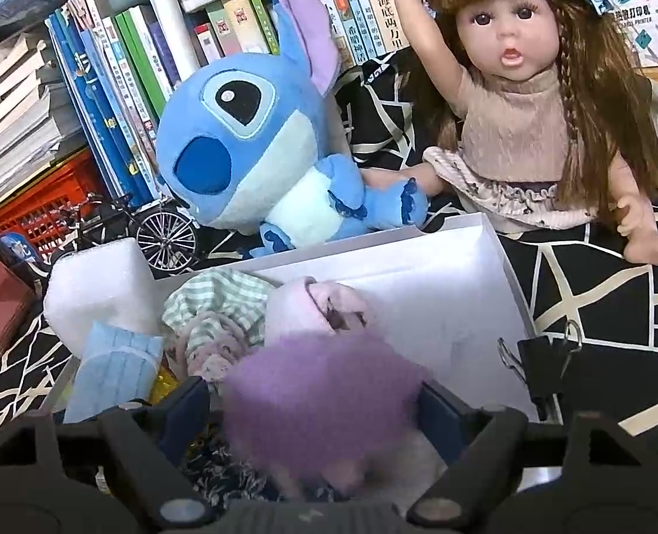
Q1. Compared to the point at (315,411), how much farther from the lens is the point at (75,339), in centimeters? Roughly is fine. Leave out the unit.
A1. 12

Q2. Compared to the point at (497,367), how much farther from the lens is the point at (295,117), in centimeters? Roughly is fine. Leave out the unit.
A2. 7

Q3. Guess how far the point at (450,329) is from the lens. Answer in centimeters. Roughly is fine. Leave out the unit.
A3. 24

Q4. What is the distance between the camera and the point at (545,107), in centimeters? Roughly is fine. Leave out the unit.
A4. 25

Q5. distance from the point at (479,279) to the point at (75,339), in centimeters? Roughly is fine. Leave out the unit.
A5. 25

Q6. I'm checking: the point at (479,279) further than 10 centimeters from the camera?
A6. yes

